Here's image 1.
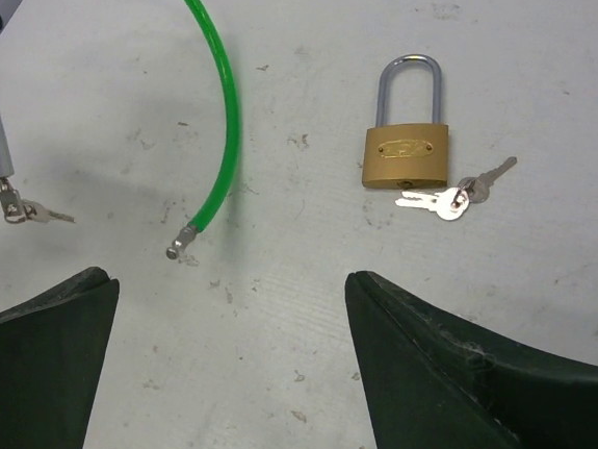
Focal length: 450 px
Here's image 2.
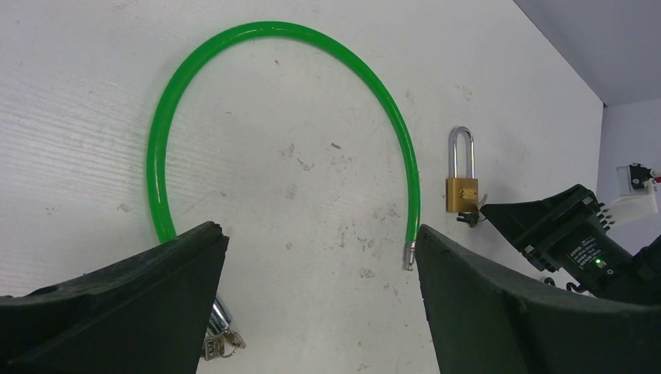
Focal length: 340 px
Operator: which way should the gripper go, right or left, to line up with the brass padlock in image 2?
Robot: Right
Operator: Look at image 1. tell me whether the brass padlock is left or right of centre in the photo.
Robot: Right
